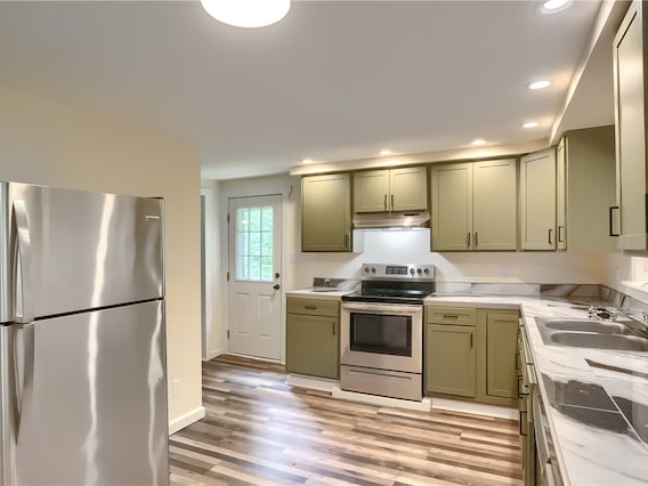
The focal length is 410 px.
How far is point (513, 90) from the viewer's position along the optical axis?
7.66 feet

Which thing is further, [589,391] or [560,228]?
[560,228]

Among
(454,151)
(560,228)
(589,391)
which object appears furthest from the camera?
(454,151)

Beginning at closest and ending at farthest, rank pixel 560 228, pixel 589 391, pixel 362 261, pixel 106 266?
1. pixel 589 391
2. pixel 106 266
3. pixel 560 228
4. pixel 362 261

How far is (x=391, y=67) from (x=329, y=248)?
2.61m

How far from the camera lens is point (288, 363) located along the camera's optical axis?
420 cm

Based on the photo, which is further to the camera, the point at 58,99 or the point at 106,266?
the point at 58,99

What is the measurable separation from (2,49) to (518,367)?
368cm

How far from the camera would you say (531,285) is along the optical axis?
3826 millimetres

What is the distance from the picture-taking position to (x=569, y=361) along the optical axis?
1.67 m

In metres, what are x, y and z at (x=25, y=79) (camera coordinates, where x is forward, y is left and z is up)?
(2.06, 1.53, 0.84)

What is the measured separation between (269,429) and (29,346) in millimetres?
2050

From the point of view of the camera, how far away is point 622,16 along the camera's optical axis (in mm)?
1395

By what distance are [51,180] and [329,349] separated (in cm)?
273

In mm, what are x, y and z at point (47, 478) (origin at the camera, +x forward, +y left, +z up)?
(1629, 1118, -951)

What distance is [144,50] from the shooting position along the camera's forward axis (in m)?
1.78

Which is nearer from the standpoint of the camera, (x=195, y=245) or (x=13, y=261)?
(x=13, y=261)

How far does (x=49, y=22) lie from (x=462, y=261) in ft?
12.0

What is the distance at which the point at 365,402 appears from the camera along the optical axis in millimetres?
3748

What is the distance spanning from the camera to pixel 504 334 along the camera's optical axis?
11.1 ft

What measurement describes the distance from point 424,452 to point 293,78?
2543 millimetres

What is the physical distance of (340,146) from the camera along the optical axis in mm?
3643

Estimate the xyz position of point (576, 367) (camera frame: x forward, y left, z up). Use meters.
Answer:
(1.58, -0.96, -0.47)
